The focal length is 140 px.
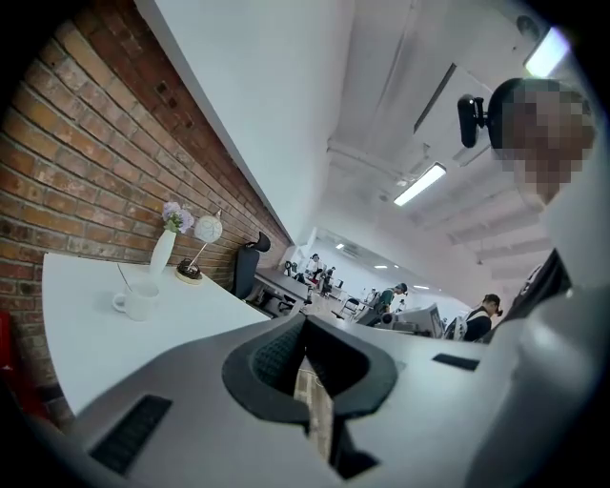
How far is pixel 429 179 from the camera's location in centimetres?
158.1

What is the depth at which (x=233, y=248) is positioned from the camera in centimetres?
122.1

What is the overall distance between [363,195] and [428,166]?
74.32 inches

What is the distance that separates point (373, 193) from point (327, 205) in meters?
1.22

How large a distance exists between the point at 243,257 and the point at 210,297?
2.047 feet

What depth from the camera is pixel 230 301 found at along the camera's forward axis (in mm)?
716

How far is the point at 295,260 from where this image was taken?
12.188 feet

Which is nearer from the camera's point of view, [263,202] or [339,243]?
[263,202]

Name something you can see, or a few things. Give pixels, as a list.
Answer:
- spoon handle [121,276]
- cup [138,301]

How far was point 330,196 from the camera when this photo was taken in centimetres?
374.9

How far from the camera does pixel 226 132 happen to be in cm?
47.9

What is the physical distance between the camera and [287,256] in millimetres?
3408

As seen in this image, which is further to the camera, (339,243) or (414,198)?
(339,243)

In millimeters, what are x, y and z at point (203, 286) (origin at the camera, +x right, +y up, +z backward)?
(-556, -231, -679)

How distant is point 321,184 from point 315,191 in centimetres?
42.1

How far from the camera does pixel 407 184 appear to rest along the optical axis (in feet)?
6.48

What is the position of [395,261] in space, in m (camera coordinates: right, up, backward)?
(2.459, -0.474, -3.546)
